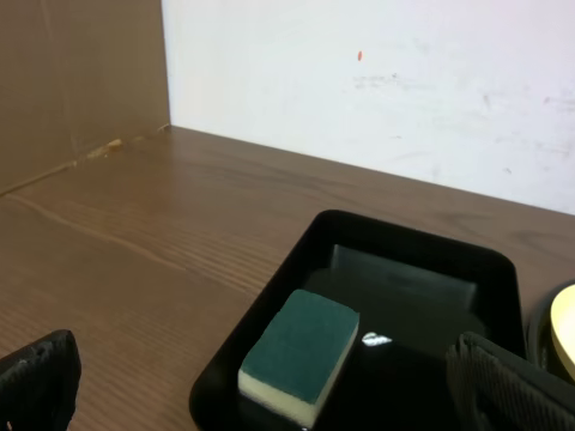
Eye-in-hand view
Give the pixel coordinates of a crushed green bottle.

I can't answer that: there isn't a crushed green bottle in the photo.

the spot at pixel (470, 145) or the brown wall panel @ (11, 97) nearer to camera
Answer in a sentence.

The brown wall panel @ (11, 97) sits closer.

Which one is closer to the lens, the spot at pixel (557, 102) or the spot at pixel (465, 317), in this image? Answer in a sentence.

The spot at pixel (465, 317) is closest.

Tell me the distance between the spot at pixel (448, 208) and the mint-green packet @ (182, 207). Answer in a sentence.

I'd need a view that shows the mint-green packet, and this one doesn't.

